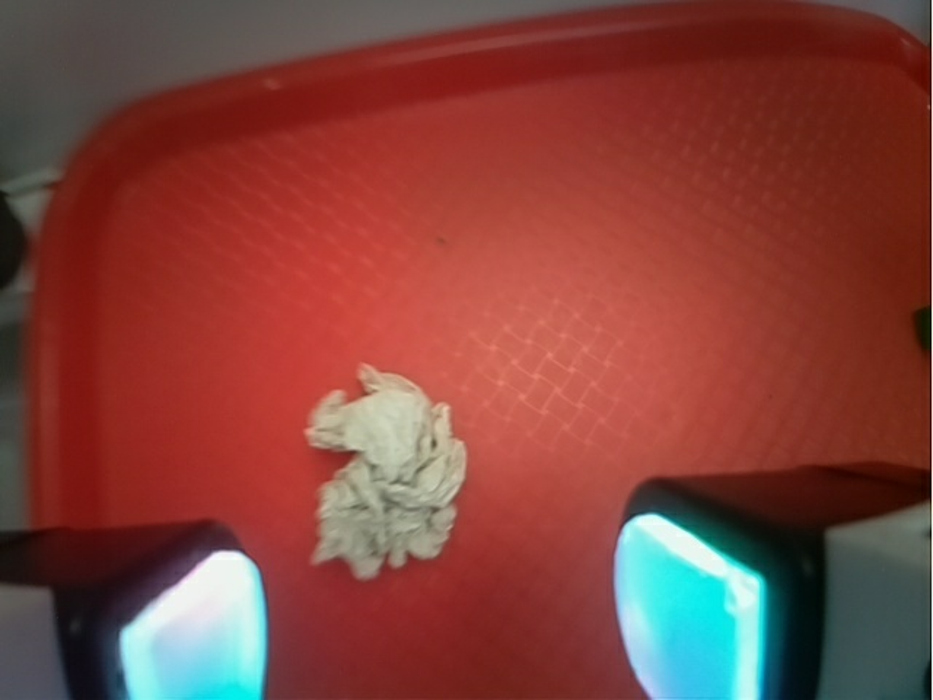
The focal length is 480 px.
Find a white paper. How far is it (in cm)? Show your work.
Location: (388, 468)
Endpoints: (382, 372), (393, 568)
Apparent size = √((393 - 382)² + (568 - 372)²) = 196 px
True size ≈ 5.9 cm
Distance = focal length · true size / apparent size = 480 · 5.9 / 196 = 14.4 cm
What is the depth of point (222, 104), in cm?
17.2
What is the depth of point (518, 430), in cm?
15.8
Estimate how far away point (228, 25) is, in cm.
16.5
